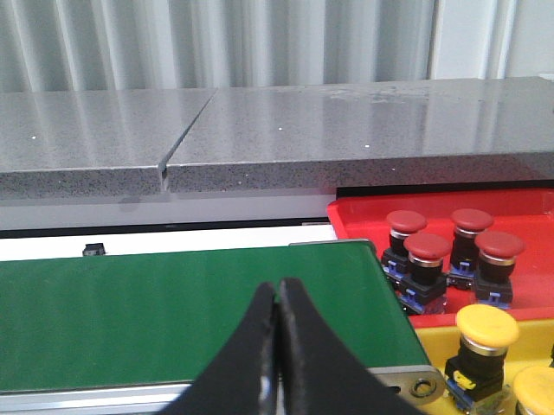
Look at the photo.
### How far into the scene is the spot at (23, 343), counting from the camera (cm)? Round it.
28 cm

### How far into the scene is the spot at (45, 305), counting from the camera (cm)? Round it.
32 cm

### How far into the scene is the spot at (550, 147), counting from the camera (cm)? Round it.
55 cm

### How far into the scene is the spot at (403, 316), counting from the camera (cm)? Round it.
30 cm

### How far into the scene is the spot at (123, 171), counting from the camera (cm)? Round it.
52 cm

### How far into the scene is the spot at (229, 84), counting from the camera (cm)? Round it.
110 cm

